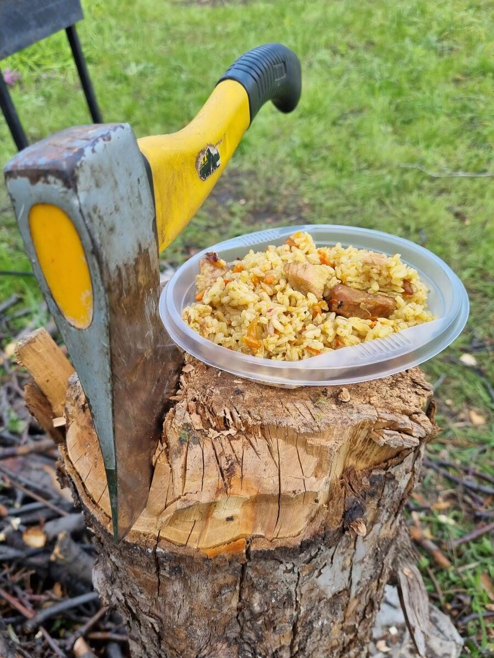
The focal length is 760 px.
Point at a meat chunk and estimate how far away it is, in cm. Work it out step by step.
Pixel: (359, 303)
Opposite edges: (329, 299), (394, 308)
Size in the image = √((394 − 329)² + (308 − 299)²) = 66 px
Real size ≈ 4.6 cm
Depth = focal length × real size ÷ size in the image = 760 × 4.6 ÷ 66 = 53.0 cm
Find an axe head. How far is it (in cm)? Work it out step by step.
Pixel: (101, 288)
Opposite edges: (71, 130), (124, 535)
Size in the image = √((124 − 71)² + (535 − 130)²) = 408 px
Real size ≈ 21.7 cm
Depth = focal length × real size ÷ size in the image = 760 × 21.7 ÷ 408 = 40.4 cm
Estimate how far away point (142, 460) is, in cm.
47.1
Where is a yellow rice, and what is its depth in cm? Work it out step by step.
Pixel: (299, 310)
Opposite edges: (182, 315), (425, 289)
Size in the image = √((425 − 182)² + (315 − 289)²) = 244 px
Real size ≈ 17.1 cm
Depth = focal length × real size ÷ size in the image = 760 × 17.1 ÷ 244 = 53.3 cm
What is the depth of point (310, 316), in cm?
53.2
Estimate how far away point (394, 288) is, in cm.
53.7
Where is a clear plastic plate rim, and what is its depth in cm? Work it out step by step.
Pixel: (323, 361)
Opposite edges: (162, 319), (467, 311)
Size in the image = √((467 − 162)² + (319 − 311)²) = 305 px
Real size ≈ 20.4 cm
Depth = focal length × real size ÷ size in the image = 760 × 20.4 ÷ 305 = 50.8 cm
